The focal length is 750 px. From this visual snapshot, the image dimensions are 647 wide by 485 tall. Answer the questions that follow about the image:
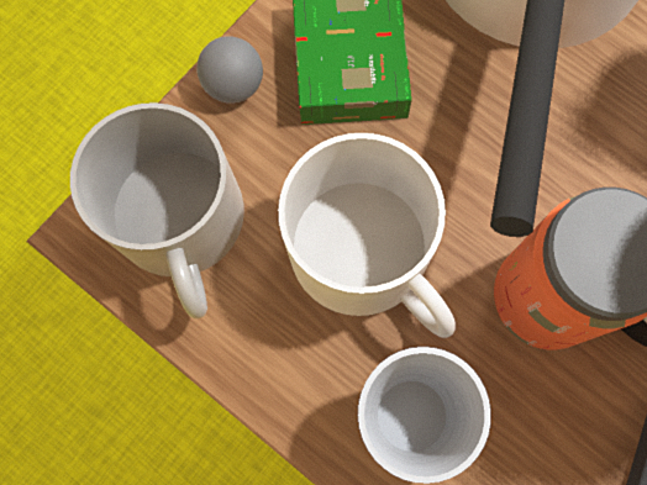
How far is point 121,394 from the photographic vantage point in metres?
1.30

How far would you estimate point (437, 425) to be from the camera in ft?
1.50

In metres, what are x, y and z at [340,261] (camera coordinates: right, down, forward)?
(0.011, 0.012, 0.483)

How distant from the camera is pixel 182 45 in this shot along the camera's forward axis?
1.46 metres

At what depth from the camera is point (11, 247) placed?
137.1 cm

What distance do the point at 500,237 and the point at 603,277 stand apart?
141 mm

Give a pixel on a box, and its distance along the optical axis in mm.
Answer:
(351, 53), 489 mm

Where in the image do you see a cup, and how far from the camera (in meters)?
[424, 415], 0.458 meters

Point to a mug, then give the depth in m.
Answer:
(366, 227), 0.488 m

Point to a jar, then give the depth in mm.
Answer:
(589, 269), 350 mm

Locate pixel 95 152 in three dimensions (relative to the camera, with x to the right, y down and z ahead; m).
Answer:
(-0.132, -0.052, 0.444)

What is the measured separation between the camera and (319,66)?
488 millimetres

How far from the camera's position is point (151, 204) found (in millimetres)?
496

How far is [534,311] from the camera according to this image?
0.40m

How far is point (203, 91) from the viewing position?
20.42 inches

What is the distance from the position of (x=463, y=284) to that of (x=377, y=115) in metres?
0.13
